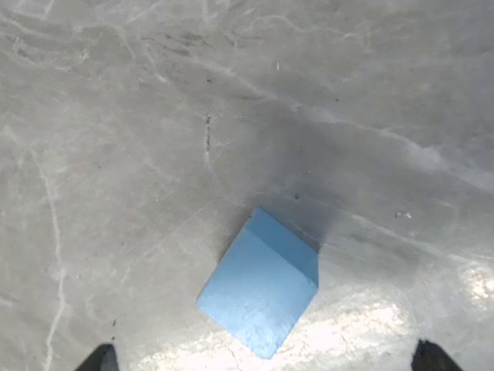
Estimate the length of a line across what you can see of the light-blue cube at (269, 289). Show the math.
Actual size: about 3.0 cm
Edge pixels: (224, 257), (303, 313)
Size in the image = sqrt((303 - 224)^2 + (313 - 257)^2) = 97 px
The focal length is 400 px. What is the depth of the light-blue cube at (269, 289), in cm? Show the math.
Depth = focal length * actual size / size in the image = 400 * 3.0 / 97 = 12.4 cm
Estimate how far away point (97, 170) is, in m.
0.16
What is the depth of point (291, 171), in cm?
15.4
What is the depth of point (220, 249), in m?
0.16
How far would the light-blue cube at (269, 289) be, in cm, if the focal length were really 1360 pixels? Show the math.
Depth = focal length * actual size / size in the image = 1360 * 3.0 / 97 = 42.1 cm
